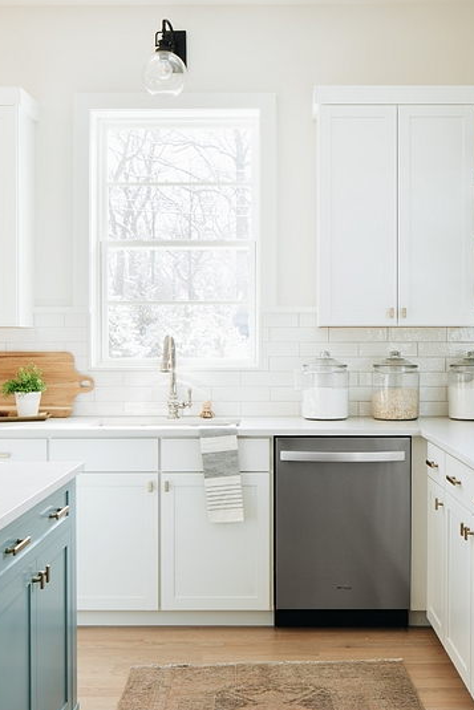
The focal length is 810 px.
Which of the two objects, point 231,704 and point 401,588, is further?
point 401,588

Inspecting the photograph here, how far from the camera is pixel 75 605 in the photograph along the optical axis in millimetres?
2669

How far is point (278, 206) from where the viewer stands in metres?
4.25

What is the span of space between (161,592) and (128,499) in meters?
0.46

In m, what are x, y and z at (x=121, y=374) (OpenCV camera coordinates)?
(-0.61, 0.11, 4.29)

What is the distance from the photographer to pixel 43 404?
168 inches

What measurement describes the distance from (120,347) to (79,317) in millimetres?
268

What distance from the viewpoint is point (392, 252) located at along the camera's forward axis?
3891 millimetres

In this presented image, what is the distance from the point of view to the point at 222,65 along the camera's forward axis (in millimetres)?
4273

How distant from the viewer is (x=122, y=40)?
4313mm

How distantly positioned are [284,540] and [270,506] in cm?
17

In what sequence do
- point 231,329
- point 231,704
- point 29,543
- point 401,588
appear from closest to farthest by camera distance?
point 29,543, point 231,704, point 401,588, point 231,329

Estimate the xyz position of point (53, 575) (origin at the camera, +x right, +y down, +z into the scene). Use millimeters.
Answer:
(-549, 664, 2439)

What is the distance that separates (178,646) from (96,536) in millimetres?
629

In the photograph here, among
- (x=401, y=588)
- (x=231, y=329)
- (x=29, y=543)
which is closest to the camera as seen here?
(x=29, y=543)

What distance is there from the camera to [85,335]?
4291 millimetres

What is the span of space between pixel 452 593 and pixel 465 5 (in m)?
3.00

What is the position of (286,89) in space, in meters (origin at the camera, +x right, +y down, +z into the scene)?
(0.26, -1.39, 4.25)

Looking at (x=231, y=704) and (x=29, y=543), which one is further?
(x=231, y=704)

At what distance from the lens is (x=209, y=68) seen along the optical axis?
4.28 meters

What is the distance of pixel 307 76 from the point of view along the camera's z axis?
425 centimetres

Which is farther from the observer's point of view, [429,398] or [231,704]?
[429,398]

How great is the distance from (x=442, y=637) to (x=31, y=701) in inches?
70.7
